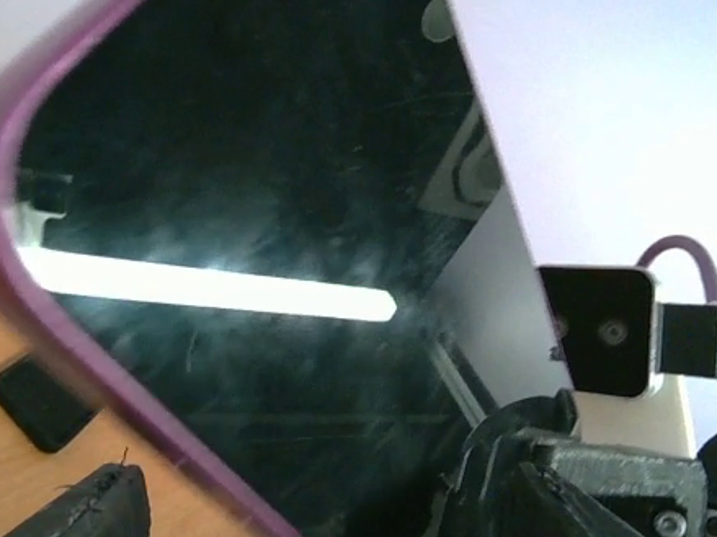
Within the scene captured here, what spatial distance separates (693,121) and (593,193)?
0.397ft

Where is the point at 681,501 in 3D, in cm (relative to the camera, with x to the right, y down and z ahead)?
(8.0, 5.8, 16.1)

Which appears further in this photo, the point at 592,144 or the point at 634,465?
the point at 592,144

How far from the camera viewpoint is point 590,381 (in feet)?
0.679

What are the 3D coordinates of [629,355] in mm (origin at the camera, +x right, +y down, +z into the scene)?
(84, 27, 202)

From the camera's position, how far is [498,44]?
0.710 metres

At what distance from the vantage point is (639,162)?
688 mm

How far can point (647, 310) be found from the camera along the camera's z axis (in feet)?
0.658

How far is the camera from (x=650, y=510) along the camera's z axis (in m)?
0.159

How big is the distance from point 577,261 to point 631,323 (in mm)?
519

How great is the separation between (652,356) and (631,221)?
53.3 cm

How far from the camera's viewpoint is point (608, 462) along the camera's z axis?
0.468ft

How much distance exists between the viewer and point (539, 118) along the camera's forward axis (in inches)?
27.82

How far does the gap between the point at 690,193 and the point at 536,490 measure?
0.672 metres

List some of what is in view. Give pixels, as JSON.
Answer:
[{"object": "phone", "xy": [249, 216]}]

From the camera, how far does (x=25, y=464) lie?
1.460 ft

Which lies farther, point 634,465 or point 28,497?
point 28,497

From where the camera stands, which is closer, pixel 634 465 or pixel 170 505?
pixel 634 465
